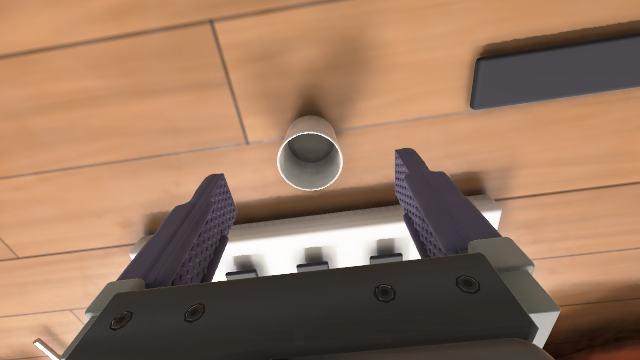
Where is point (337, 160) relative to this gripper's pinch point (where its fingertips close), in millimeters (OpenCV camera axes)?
(22, -21, 108)

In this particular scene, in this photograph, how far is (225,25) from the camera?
24.1 cm

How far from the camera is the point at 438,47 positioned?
0.826 ft

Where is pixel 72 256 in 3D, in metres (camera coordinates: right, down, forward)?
(-0.353, 0.109, 0.379)

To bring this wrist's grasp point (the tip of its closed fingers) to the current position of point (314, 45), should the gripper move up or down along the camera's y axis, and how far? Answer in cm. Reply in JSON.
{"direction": "up", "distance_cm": 12.8}

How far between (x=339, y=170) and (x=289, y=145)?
0.072m

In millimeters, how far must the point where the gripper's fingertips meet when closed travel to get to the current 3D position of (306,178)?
119

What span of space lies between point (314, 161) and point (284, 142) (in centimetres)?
7.2

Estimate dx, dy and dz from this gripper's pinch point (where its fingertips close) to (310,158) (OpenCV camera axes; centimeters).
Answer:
(-0.6, -2.6, 14.4)

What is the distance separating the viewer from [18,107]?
275 millimetres

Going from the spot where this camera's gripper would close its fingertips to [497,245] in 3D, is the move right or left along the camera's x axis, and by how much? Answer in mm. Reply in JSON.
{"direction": "right", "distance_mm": 55}

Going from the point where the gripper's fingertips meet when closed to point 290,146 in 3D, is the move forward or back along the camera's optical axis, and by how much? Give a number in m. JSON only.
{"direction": "forward", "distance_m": 0.137}

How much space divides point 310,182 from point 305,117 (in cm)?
6.8

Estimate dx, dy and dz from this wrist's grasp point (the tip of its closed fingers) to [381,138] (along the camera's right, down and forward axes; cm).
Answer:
(7.4, -4.8, 14.3)

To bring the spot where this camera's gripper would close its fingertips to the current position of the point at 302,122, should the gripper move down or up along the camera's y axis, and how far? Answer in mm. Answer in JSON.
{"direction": "up", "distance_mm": 57}

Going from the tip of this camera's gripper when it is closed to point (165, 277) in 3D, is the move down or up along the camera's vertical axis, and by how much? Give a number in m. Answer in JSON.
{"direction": "down", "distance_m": 0.031}

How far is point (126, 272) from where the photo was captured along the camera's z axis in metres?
0.089

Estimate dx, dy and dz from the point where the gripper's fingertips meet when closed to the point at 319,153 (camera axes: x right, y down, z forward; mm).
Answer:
(4, -31, 141)

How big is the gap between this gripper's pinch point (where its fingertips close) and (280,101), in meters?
0.151

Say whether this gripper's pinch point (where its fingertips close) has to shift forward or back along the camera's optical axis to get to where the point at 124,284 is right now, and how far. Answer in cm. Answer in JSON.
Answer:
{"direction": "back", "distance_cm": 7.1}
